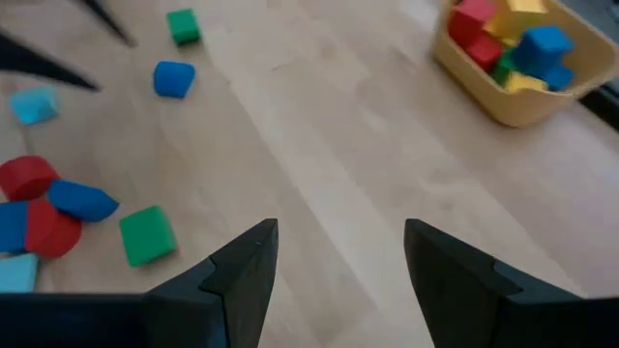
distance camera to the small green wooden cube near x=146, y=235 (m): 0.230
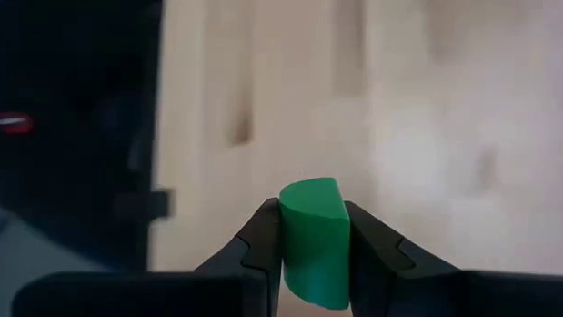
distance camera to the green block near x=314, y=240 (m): 0.085
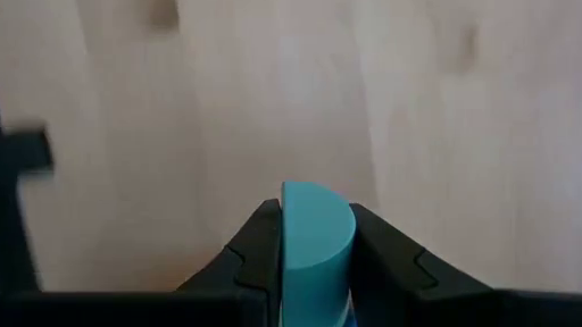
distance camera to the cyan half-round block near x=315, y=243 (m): 0.082
